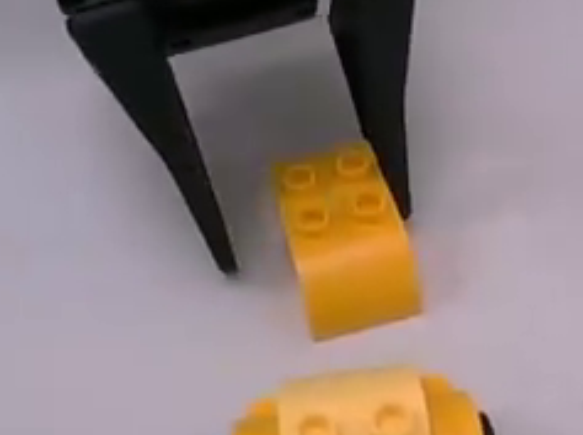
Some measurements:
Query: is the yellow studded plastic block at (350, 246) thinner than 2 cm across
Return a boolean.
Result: False
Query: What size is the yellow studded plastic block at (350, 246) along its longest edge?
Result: 5.1 cm
